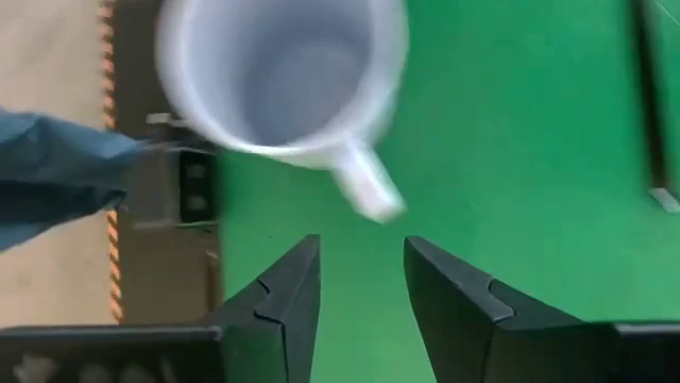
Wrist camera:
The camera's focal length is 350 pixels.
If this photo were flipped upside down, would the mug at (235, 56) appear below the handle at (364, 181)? Yes.
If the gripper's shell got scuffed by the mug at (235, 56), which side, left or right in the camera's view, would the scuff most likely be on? Left.
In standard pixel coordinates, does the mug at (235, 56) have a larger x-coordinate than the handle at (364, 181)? No.
